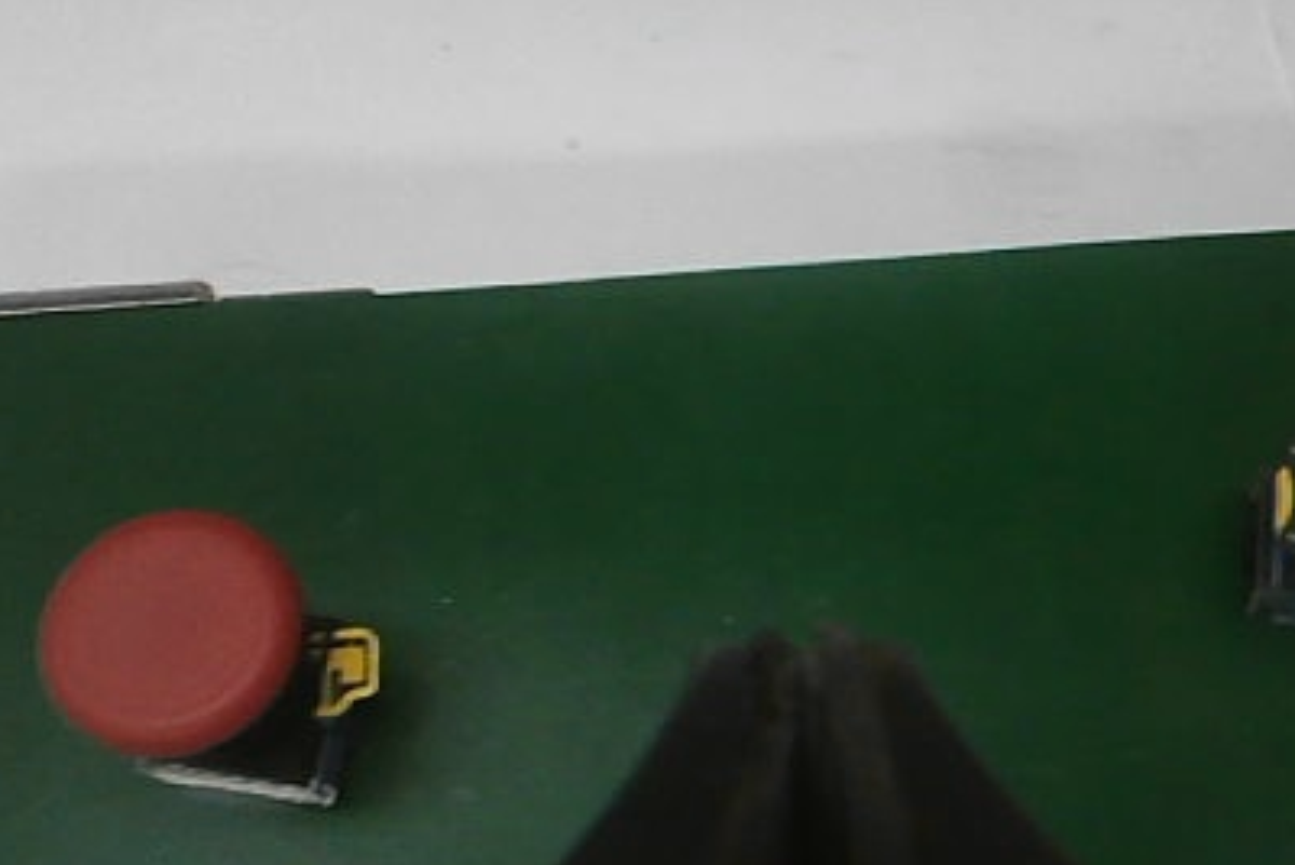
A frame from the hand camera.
If you guide a person sharing the camera's view toward the red button at [169, 633] by clock directions, with 12 straight ahead, is it closer to 3 o'clock or 9 o'clock?
Answer: 9 o'clock.
To put the red button at [169, 633] at the image centre by sliding the object itself, should it move left or right?
Answer: Right.
